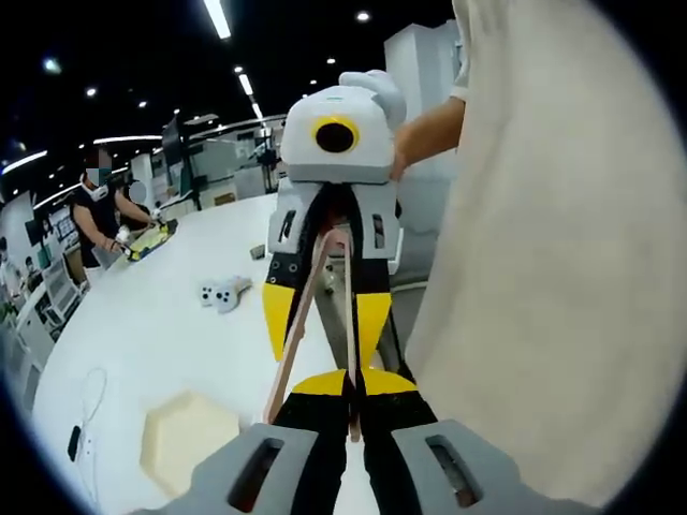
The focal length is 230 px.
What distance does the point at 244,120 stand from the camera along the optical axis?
14.602 feet

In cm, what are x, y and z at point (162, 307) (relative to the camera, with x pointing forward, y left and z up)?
(49.9, 54.9, -13.1)

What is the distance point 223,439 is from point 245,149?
18.899ft

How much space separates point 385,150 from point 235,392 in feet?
1.327

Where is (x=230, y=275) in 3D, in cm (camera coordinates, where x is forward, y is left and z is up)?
(63.7, 36.4, -3.8)

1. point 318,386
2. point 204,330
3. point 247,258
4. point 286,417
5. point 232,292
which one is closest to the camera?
point 286,417

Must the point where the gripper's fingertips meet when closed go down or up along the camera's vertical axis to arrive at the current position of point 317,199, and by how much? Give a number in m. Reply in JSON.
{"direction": "up", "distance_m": 0.097}

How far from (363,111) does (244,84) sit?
5076mm

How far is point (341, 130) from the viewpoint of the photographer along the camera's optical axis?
115mm

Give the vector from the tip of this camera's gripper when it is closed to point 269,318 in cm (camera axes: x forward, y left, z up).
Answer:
(0.2, 4.4, 1.8)

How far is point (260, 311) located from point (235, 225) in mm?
721

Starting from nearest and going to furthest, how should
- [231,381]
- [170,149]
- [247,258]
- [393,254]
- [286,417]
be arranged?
[286,417]
[393,254]
[231,381]
[247,258]
[170,149]

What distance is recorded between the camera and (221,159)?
14.948ft

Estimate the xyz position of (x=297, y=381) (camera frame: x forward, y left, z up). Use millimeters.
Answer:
(337, 84, -197)

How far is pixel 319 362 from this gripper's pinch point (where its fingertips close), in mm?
280

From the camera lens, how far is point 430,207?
0.920 m

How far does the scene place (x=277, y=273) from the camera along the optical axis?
0.137 meters

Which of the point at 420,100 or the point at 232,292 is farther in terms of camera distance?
the point at 420,100

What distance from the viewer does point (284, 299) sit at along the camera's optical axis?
0.424 ft

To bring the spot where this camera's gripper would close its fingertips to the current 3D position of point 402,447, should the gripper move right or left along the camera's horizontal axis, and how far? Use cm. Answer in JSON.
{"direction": "right", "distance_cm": 1.7}

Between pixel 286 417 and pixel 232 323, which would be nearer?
pixel 286 417

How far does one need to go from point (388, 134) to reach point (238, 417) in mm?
405

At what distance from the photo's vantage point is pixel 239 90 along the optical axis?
135.54 inches

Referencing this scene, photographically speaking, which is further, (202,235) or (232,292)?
(202,235)

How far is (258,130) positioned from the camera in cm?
458.9

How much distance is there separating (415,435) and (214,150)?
6.195m

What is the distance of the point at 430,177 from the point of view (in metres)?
0.876
